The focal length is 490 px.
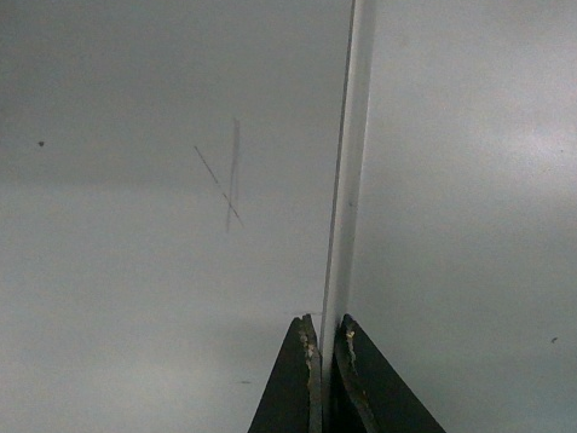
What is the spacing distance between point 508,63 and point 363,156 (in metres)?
0.039

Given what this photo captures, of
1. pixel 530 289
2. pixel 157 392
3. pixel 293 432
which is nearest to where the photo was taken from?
pixel 293 432

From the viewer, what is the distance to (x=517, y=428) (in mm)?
117

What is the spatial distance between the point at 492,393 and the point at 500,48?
0.267 feet

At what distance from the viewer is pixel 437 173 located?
0.117 meters

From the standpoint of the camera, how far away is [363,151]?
0.123 metres

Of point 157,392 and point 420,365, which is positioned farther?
point 157,392

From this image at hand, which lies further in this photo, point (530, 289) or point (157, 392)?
point (157, 392)

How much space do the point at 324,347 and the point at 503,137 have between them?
65 mm

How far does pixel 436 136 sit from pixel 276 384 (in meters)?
0.070

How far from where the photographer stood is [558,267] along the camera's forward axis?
0.357ft

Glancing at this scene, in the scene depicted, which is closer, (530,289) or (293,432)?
(293,432)

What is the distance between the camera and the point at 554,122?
0.385 feet

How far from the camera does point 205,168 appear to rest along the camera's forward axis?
105.8cm

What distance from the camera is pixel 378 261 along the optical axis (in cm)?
11.4

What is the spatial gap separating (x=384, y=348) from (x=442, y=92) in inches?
2.30

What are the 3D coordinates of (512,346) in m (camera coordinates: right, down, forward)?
(0.051, 0.030, 0.112)

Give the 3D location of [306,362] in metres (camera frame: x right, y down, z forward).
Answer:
(0.003, 0.024, 0.081)

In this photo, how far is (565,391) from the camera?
118 millimetres

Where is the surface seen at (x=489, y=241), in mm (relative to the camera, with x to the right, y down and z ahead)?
(46, 6, 113)

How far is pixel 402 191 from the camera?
0.118m

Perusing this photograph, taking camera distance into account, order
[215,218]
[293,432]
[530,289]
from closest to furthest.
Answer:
[293,432]
[530,289]
[215,218]

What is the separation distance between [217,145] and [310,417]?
1.045m
